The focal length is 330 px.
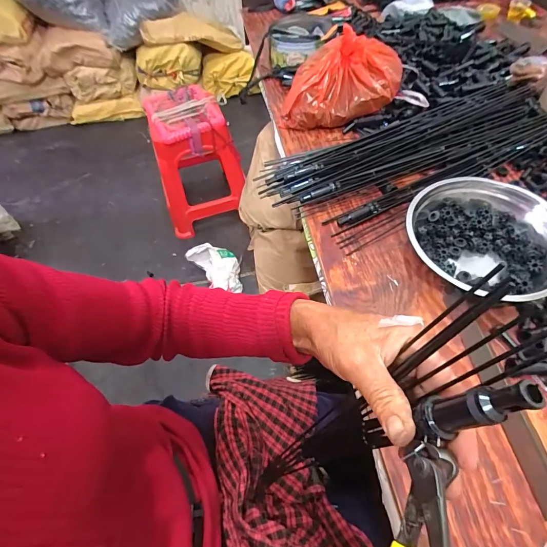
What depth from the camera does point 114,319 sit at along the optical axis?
1.065ft

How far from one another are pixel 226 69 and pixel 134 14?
1.930 ft

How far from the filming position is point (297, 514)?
47.9 cm

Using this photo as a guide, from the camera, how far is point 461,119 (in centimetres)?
66.1

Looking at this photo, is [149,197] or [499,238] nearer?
[499,238]

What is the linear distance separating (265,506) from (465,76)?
0.955 meters

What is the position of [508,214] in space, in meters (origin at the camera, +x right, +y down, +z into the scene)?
(0.377, -0.095, 0.534)

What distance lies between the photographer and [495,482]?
363mm

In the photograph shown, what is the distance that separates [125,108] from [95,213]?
84.4 cm

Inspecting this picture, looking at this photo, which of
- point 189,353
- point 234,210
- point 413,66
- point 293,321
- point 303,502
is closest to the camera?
point 293,321

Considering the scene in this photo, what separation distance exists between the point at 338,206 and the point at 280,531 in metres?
0.508

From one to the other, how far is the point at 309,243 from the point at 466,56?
0.686 m

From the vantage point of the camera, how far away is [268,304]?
317 millimetres

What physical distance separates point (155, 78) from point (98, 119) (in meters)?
0.490

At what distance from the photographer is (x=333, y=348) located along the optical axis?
0.250m

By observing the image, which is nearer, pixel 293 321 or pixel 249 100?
pixel 293 321

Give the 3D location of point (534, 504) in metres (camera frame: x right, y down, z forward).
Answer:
(0.275, 0.242, 0.350)

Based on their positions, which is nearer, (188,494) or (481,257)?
(188,494)

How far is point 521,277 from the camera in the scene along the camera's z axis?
1.619 ft

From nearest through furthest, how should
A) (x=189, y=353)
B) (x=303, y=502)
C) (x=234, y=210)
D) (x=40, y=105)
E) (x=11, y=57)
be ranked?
(x=189, y=353) < (x=303, y=502) < (x=234, y=210) < (x=11, y=57) < (x=40, y=105)

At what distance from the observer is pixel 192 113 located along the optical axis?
1.302 meters

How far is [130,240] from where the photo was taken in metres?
1.795

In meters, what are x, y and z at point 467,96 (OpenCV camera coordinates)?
(0.403, -0.368, 0.692)
